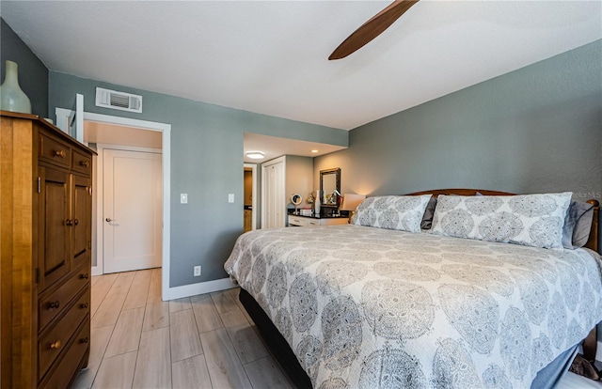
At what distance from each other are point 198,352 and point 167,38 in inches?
92.4

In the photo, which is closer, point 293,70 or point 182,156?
point 293,70

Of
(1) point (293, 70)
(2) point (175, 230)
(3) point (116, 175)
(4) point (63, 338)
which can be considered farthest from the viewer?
(3) point (116, 175)

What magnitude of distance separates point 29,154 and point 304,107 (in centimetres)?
259

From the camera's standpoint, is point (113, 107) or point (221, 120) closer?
point (113, 107)

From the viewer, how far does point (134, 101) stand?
253cm

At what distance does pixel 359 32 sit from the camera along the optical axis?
4.03ft

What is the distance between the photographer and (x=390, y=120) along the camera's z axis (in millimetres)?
3316

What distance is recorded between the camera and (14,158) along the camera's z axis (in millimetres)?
914

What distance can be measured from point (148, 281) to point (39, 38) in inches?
112

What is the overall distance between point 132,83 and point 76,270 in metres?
1.93

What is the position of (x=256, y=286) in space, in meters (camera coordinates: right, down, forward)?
(-0.33, 0.67, 1.73)

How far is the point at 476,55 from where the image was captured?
1931 millimetres

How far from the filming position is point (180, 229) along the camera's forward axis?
2.79m

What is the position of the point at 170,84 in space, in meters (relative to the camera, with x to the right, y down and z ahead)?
(-1.34, -1.14, 2.44)

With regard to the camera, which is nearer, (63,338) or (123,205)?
(63,338)

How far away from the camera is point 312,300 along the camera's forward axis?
45.2 inches

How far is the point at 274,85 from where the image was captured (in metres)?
2.47

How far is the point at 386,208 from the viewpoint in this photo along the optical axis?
2629 mm

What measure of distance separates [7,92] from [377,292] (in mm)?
1986

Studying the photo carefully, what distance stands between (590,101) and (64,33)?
3.85 metres

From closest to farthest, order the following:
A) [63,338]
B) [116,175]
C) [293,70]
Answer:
[63,338], [293,70], [116,175]

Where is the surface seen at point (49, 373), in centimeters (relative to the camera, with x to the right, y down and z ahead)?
(-115, 82, 108)
